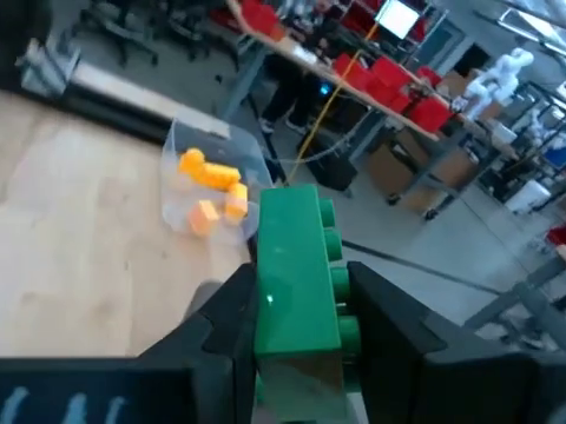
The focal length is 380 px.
[request] Which one is closer up, the green block at pixel (295, 283) or the spot at pixel (448, 244)?
1. the spot at pixel (448, 244) 2. the green block at pixel (295, 283)
[reply] 2
[request] What's the camera depth reading for the spot at pixel (354, 364)? A rough figure will do.
[reply] 0.1 m
[request] Kindly provide the distance between the spot at pixel (448, 244) and the green block at pixel (295, 283).
1. 3.9 m 2. 1.4 m 3. 2.3 m
[reply] 1
